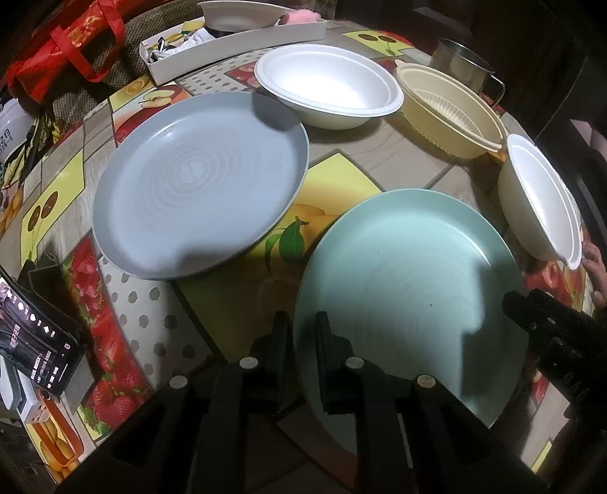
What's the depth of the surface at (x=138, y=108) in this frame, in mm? Around 207 mm.
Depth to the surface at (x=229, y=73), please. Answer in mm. Somewhere near 227 mm.
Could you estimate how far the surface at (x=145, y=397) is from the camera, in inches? Roughly 4.3 in from the viewpoint.
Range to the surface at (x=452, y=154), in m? 0.182 m, roughly.
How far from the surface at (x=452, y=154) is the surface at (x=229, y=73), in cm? About 28.5 cm apart.
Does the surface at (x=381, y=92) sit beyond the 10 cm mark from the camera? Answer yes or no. yes
